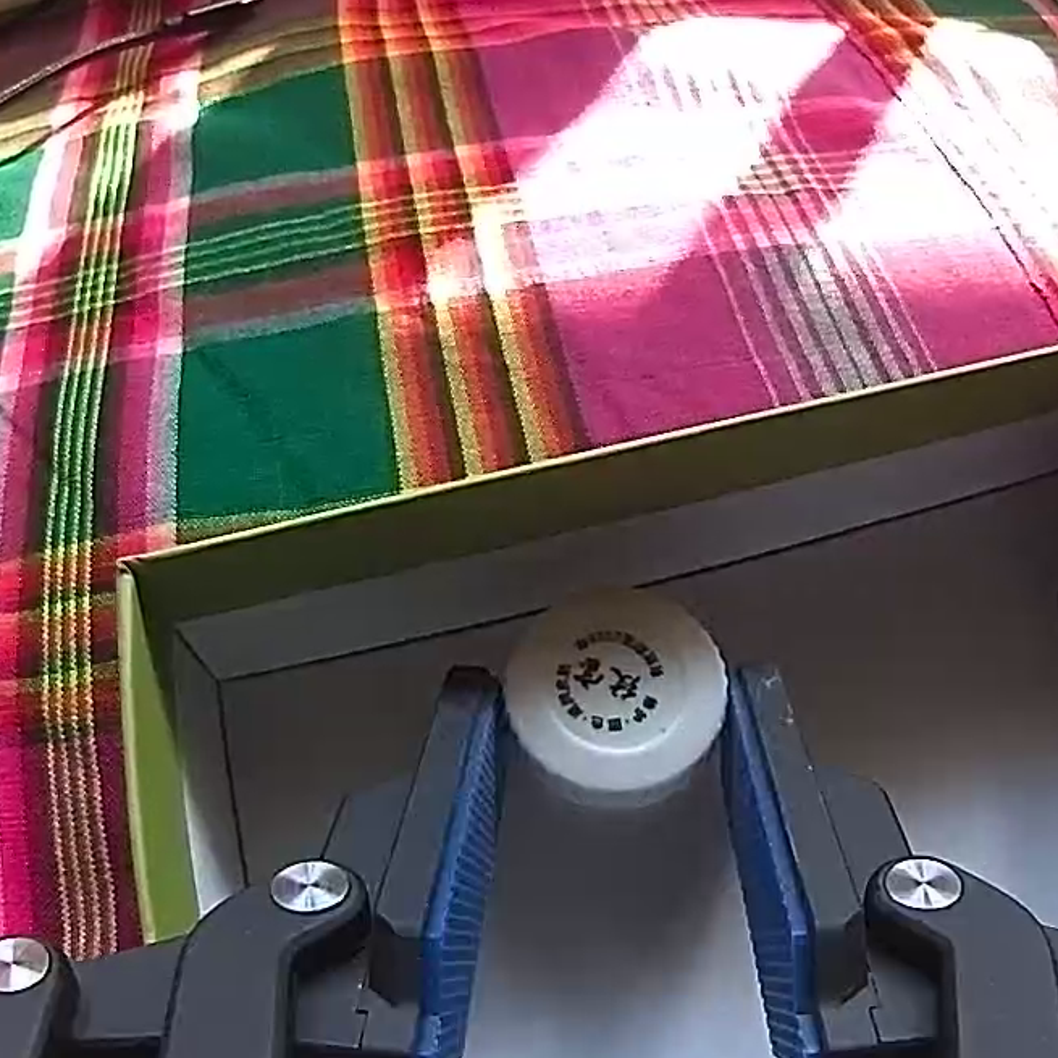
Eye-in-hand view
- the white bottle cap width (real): 2.6 centimeters
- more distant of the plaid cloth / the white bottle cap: The plaid cloth
